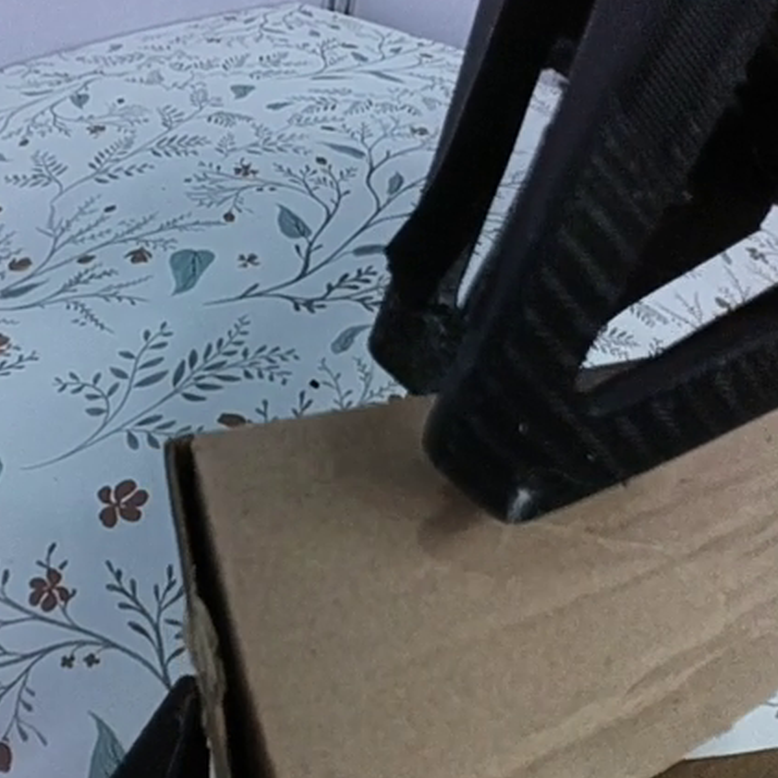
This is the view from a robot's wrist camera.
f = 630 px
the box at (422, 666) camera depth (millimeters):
63
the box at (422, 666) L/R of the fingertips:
right
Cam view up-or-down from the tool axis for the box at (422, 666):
up
